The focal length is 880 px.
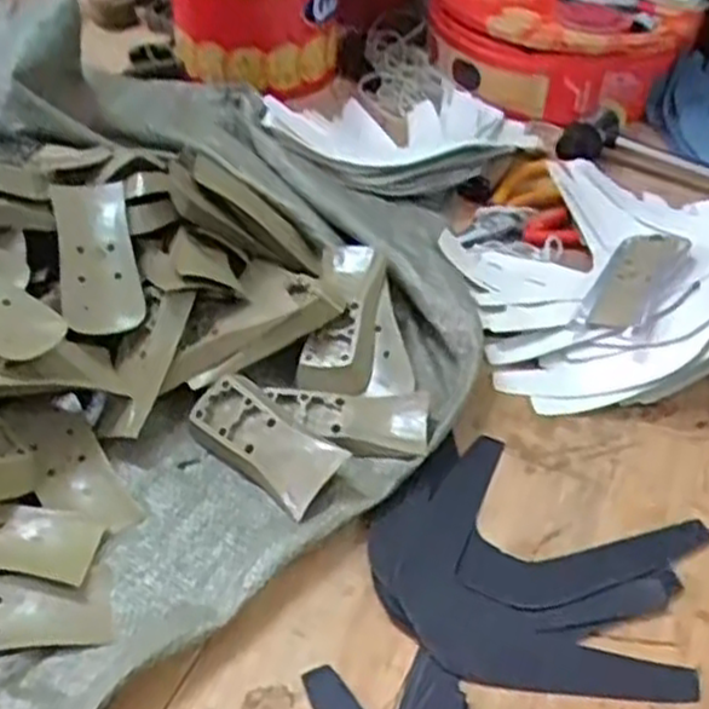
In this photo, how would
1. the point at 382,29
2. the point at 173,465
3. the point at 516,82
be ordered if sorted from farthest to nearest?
the point at 382,29
the point at 516,82
the point at 173,465

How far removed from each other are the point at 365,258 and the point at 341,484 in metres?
0.155

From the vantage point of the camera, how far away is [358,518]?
0.450 m

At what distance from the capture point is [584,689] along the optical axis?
0.395 m

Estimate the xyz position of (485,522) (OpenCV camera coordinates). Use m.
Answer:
(0.069, 0.089, 0.460)

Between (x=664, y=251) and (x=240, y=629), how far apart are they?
373 mm

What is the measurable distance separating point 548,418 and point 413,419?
9.0 centimetres

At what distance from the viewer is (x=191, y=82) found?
2.551ft

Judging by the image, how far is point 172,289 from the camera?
1.667 feet

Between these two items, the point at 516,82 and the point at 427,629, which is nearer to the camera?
the point at 427,629

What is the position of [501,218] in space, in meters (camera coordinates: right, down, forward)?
(0.109, -0.101, 0.651)

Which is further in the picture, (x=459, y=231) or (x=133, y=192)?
(x=459, y=231)

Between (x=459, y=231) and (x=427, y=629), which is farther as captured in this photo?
(x=459, y=231)

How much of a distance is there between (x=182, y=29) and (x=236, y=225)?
30.7 centimetres

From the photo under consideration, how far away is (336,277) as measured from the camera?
1.816 ft

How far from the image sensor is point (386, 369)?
1.666 ft

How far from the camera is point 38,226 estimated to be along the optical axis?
20.54 inches

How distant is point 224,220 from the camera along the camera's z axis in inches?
21.80

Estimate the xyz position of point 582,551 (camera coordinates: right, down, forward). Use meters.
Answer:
(0.118, 0.102, 0.449)

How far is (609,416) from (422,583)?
0.166 m

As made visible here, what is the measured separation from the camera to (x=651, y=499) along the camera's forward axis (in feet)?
1.556

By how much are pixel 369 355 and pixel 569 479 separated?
0.438 ft

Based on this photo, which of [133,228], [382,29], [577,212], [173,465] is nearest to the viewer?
[173,465]
